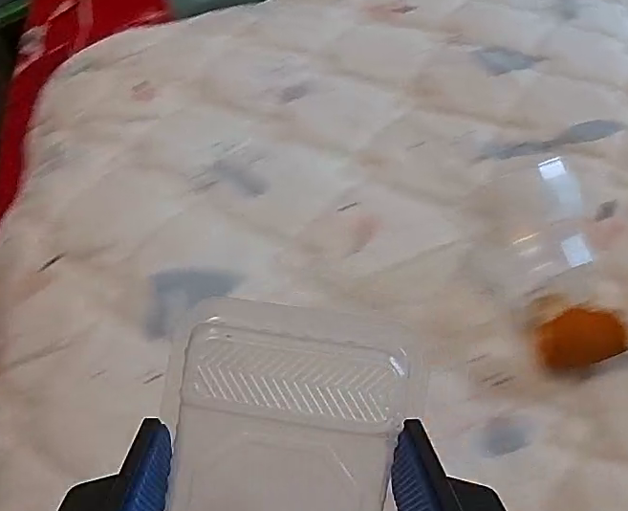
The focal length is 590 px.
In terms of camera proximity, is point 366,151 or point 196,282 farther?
point 366,151

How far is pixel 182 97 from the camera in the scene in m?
0.42

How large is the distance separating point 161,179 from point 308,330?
9.66 inches

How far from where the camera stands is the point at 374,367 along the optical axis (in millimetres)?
126

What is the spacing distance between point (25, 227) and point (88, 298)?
105 mm

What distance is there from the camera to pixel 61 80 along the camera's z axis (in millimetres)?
514

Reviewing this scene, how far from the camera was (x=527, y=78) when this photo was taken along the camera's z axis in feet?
1.23

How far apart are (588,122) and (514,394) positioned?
0.20m

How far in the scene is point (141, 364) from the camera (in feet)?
0.84

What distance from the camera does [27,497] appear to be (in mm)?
223

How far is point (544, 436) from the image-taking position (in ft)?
0.72

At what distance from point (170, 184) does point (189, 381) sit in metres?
0.24

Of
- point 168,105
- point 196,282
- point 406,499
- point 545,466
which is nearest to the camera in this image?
point 406,499

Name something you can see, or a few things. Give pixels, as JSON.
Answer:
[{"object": "clear lid", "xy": [279, 498]}]

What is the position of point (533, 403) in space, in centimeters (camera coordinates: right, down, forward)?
(9.4, 6.1, 23.2)

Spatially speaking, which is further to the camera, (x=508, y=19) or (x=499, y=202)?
(x=508, y=19)

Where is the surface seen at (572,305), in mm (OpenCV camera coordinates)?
(123, 22, 260)

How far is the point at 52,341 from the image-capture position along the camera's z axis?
276mm
